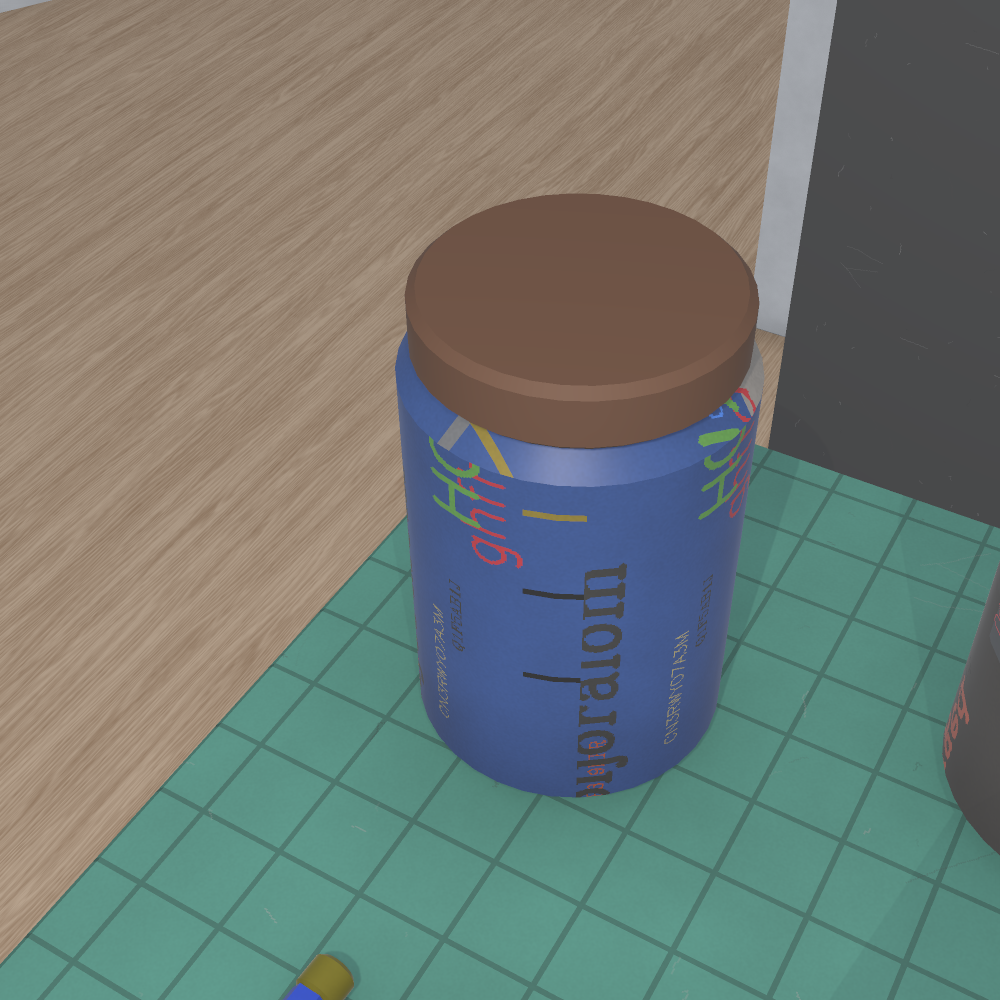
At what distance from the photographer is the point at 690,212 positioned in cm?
214.4

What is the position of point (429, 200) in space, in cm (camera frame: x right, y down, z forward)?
(-10.8, -45.9, 217.8)

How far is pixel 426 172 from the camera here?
223.9 centimetres

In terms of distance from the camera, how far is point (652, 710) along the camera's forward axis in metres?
0.32

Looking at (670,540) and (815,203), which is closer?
(670,540)

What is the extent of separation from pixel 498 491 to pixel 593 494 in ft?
0.06

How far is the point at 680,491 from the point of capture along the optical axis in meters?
0.27

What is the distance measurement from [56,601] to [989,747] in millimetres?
1401

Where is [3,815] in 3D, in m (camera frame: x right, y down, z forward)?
(-0.479, 0.304, 1.371)

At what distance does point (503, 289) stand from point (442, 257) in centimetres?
1.7

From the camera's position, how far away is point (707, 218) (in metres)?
2.13

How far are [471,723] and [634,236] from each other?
0.12 metres

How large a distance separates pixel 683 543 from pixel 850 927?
100mm

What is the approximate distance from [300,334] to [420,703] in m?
1.61

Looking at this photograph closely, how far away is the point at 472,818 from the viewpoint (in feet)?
1.10

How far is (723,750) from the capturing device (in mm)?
349

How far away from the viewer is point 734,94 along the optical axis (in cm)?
241.4

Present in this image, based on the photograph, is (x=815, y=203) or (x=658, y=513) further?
(x=815, y=203)

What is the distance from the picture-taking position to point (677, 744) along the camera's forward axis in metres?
0.33

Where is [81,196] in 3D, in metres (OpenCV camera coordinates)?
(-0.648, -0.470, 2.199)

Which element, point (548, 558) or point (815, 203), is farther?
point (815, 203)
